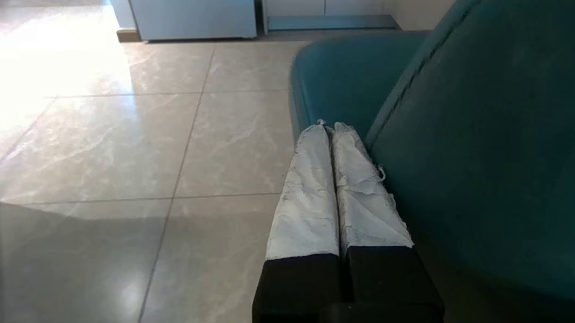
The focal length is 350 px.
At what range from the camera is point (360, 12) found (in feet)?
6.40

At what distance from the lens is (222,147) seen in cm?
125.2

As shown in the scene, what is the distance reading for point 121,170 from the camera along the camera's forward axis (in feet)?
3.82

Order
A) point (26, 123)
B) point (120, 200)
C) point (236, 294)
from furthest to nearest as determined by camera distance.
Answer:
point (26, 123) > point (120, 200) > point (236, 294)

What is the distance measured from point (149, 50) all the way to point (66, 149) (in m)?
0.82

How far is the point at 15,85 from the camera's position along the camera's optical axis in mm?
1601

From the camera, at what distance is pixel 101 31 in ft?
6.80

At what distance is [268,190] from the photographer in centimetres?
109.2

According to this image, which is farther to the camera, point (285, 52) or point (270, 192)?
point (285, 52)

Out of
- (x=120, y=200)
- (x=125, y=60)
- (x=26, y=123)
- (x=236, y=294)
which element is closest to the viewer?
(x=236, y=294)

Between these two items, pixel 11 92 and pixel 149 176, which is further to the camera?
pixel 11 92

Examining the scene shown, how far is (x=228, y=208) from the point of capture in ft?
3.42

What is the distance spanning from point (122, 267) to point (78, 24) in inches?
74.73

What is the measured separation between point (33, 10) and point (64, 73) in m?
1.11

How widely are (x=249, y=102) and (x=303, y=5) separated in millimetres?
802

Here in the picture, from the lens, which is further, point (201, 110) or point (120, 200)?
point (201, 110)

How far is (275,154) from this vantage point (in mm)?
1224

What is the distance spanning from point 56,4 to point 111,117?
168.1 cm

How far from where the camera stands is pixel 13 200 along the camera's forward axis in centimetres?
106.9

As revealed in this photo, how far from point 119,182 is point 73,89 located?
722mm

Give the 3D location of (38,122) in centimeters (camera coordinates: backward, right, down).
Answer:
(-137.7, -96.7, -15.0)

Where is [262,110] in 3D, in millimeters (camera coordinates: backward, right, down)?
(-1417, -101, -202)

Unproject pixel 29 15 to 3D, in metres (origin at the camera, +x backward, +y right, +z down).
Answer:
(-2.296, -1.679, -0.949)
